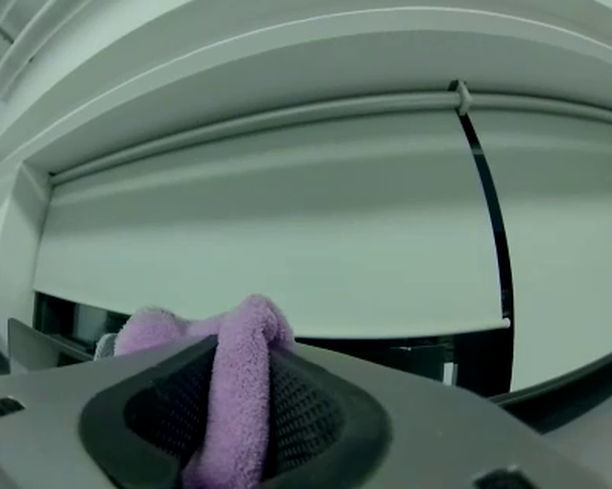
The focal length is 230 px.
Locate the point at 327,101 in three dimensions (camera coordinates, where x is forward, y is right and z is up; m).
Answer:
(0.609, 0.078, 0.402)

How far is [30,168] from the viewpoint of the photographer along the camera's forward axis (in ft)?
2.04

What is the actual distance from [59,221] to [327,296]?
1.23m

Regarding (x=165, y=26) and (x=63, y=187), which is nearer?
(x=165, y=26)

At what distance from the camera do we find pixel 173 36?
484 millimetres

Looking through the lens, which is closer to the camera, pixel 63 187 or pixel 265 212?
pixel 265 212

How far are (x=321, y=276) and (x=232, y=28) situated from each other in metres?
0.76

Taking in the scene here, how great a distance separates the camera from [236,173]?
0.64 metres

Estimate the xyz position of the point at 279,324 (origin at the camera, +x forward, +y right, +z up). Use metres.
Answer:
(0.104, -0.011, -0.036)

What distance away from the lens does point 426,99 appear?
0.58m

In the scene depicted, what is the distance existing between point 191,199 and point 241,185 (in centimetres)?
16.6

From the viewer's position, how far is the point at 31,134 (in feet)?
2.04

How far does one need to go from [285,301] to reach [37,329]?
1341 millimetres

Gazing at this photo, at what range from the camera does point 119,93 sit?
19.94 inches

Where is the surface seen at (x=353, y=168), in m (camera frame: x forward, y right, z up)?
(0.602, 0.129, 0.193)

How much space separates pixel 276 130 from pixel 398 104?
0.36 m

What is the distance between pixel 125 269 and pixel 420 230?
2.832 feet

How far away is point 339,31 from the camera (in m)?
0.43

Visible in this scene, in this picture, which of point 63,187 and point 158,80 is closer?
point 158,80

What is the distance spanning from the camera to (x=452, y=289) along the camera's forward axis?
1.723 feet

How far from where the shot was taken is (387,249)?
556 mm
